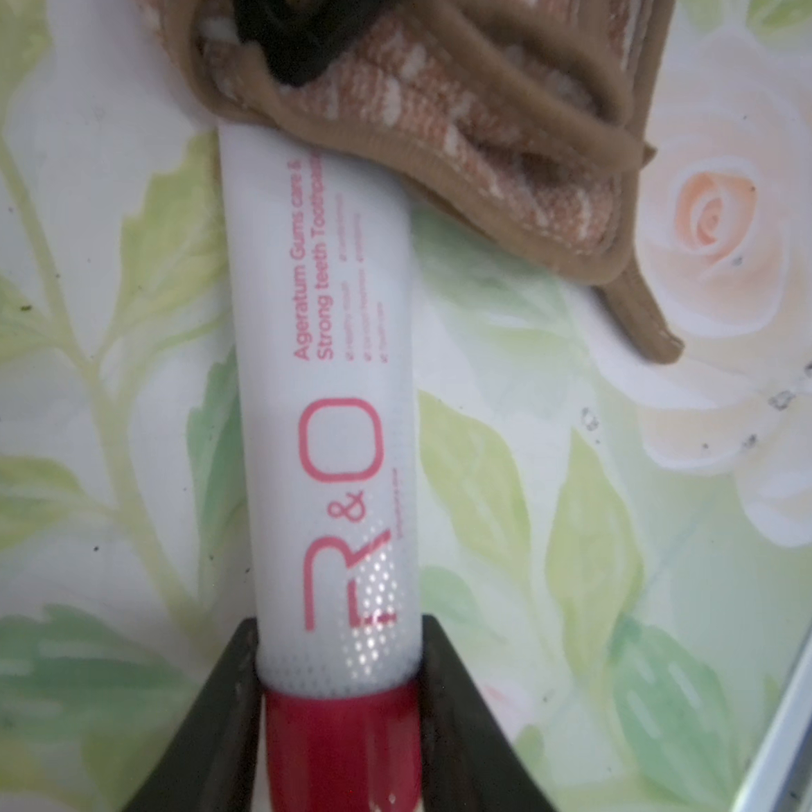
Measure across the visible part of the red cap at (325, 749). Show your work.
Physical span ~ 2.7 cm
Edge pixels: (267, 752), (421, 745)
Apparent span = sqrt((421 - 267)**2 + (752 - 745)**2) = 154 px
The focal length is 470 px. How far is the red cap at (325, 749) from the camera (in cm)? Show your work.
Distance from the camera = focal length * physical span / apparent span = 470 * 2.7 / 154 = 8.2 cm
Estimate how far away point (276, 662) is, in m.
0.081
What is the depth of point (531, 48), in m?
0.093
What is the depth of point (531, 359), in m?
0.117
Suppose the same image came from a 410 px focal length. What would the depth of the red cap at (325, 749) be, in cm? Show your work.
Distance from the camera = focal length * physical span / apparent span = 410 * 2.7 / 154 = 7.2 cm
